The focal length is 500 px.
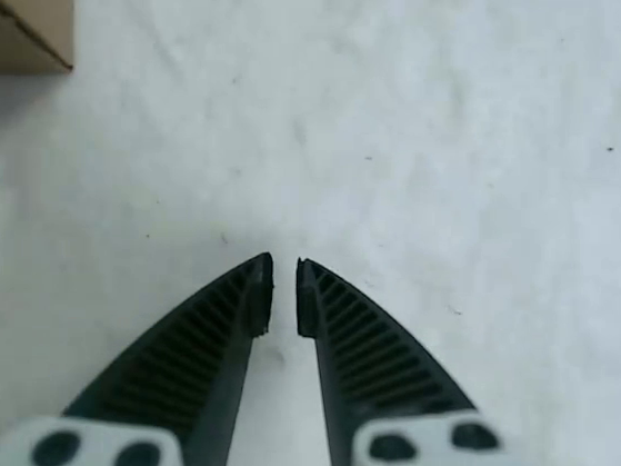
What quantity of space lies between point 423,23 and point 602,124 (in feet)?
0.260

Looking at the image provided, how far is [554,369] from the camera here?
0.621 ft

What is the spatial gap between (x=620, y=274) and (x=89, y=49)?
207mm

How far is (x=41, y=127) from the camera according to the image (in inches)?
6.44

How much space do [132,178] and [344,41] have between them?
90 millimetres

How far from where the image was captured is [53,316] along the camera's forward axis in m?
0.160

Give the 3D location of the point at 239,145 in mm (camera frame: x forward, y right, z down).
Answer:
(173, -25, -30)

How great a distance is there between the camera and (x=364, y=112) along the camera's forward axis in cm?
18.2

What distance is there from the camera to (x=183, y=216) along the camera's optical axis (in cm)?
16.8

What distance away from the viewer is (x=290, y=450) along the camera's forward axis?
173mm

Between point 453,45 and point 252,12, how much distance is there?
0.075 meters

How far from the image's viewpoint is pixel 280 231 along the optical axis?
0.174 m

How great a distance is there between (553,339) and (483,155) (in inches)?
2.83

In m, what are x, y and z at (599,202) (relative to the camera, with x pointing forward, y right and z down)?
(0.195, 0.109, -0.011)

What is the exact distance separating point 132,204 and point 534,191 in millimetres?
145

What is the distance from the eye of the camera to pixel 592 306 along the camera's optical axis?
0.193 m

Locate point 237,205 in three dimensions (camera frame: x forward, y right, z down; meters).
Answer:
(0.172, -0.025, -0.010)

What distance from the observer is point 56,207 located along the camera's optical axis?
0.163 metres
